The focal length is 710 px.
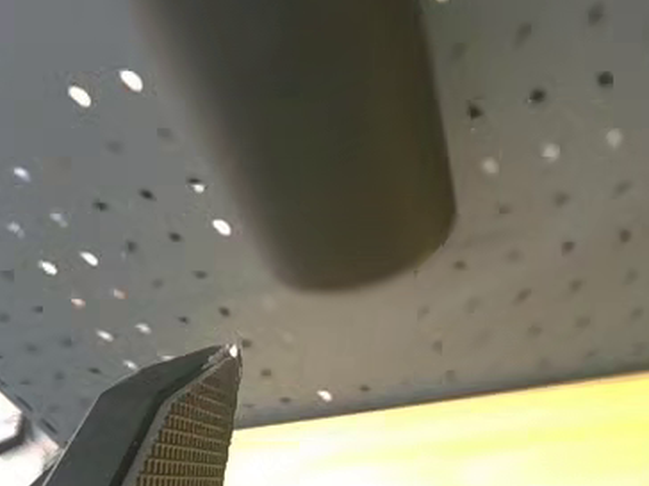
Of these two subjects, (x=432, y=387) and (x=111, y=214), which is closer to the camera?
(x=111, y=214)

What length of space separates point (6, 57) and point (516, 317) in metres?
0.227

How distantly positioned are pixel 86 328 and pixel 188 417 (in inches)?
12.28

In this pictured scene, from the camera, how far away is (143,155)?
0.931 ft

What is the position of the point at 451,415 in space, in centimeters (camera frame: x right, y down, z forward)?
(6.5, 8.9, 35.0)

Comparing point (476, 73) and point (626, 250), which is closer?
point (476, 73)

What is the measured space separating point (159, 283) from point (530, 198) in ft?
0.572

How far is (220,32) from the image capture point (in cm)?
16.1

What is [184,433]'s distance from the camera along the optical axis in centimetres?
8.1

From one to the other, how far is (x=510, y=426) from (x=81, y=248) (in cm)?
21.6

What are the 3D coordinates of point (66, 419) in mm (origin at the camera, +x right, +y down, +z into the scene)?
(-159, 111, 451)

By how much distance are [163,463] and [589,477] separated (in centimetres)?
26.8

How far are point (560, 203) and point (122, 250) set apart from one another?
191 mm

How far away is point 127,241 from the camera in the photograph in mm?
322

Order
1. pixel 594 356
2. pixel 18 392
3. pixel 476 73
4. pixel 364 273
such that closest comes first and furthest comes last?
pixel 364 273
pixel 476 73
pixel 594 356
pixel 18 392

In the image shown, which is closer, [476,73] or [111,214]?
[476,73]

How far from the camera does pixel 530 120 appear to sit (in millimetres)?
243

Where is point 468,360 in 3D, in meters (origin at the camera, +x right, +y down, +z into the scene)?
(0.071, 0.059, 0.342)

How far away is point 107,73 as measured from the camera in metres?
0.261

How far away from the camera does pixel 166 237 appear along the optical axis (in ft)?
1.032

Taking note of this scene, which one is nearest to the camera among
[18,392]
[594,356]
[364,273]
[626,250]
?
[364,273]

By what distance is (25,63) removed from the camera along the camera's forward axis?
0.873ft

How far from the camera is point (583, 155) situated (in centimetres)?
24.9
